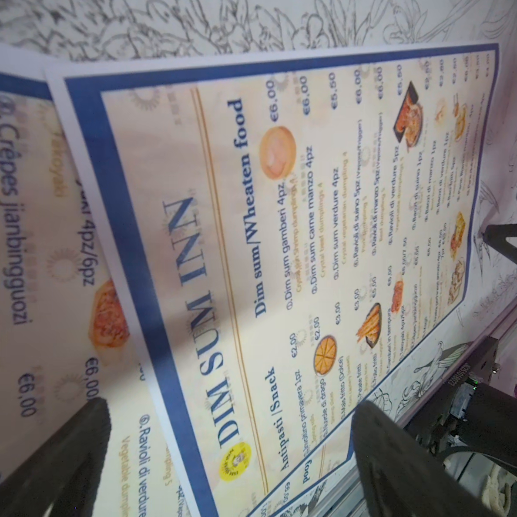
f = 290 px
For alignment with the sheet at (280, 180), is a rightward move of the end effector required?
Yes.
How far forward of the tool tip is the sheet at (280, 180), along the tool axis? No need to be exact.
The sheet at (280, 180): 6 cm.
